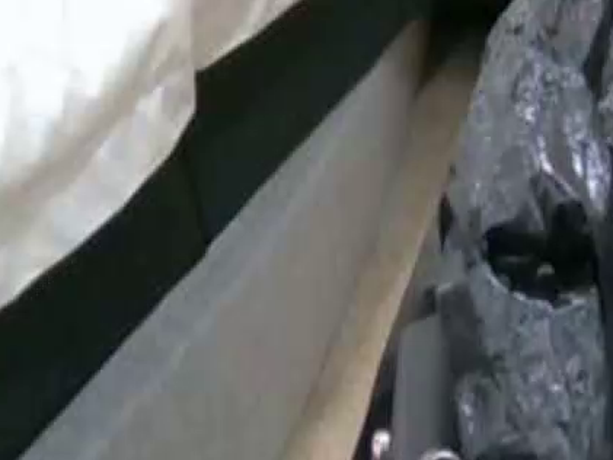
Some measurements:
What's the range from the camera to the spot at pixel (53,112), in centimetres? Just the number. 42.6
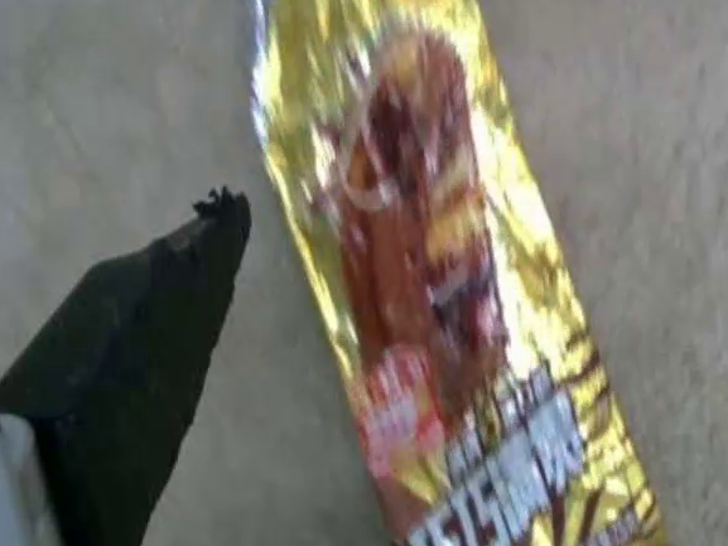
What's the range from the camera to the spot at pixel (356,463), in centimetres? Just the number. 16.6
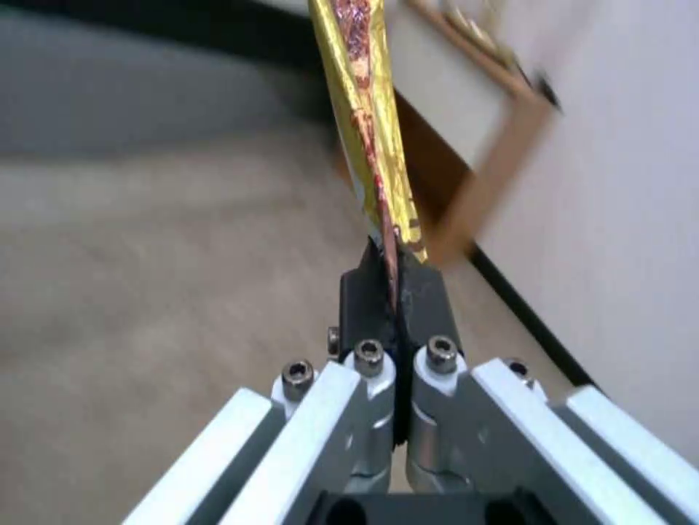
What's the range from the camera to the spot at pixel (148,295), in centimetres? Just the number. 57.0
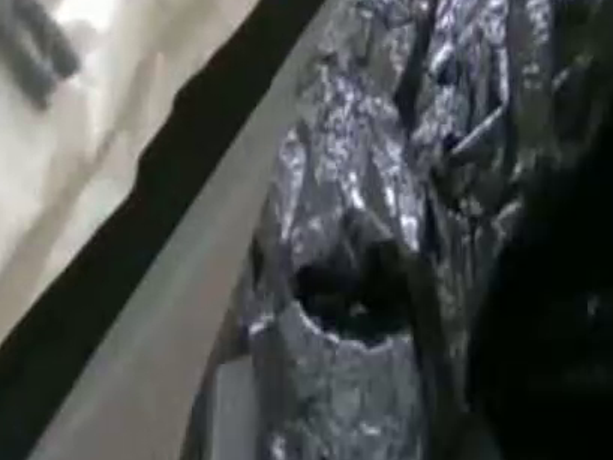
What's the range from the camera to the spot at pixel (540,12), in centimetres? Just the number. 12.6
